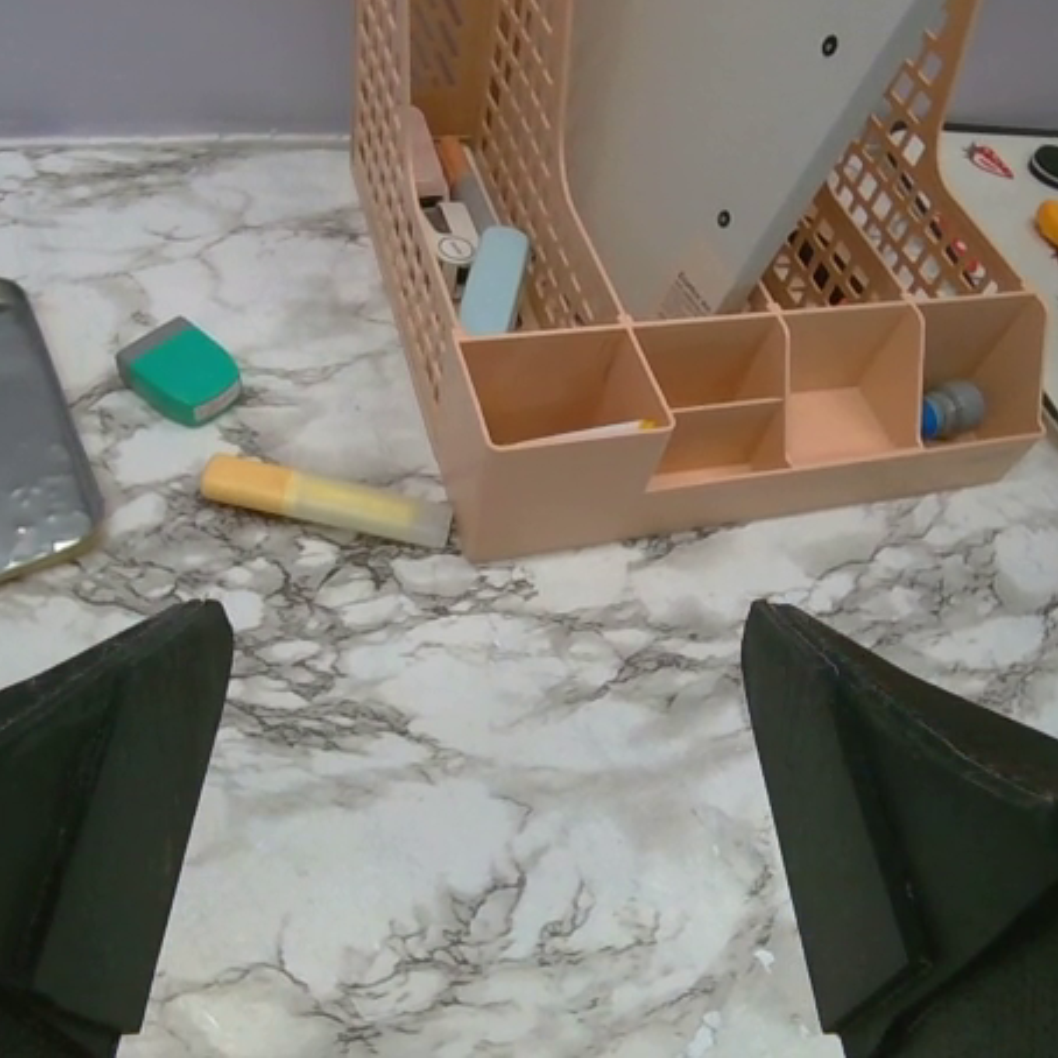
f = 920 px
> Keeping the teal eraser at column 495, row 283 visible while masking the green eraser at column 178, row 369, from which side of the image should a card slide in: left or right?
left
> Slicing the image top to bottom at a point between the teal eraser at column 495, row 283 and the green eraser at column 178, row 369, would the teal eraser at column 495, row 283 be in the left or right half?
right
